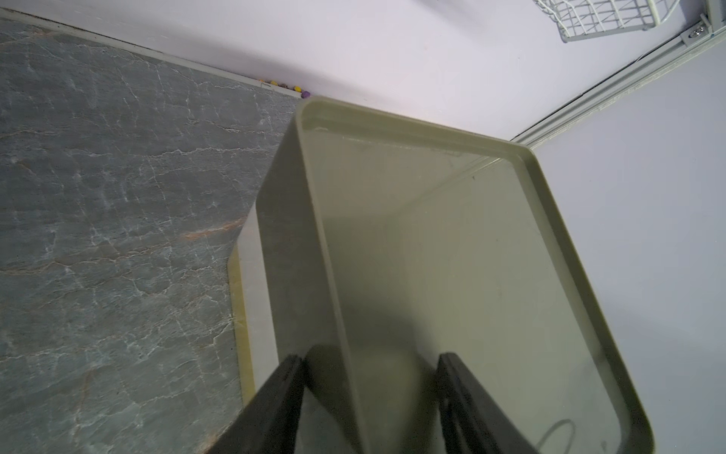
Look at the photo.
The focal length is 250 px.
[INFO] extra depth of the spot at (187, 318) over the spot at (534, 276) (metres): 0.068
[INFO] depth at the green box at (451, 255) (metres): 0.126
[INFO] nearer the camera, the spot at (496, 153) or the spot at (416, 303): spot at (416, 303)
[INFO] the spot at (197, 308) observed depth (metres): 0.231
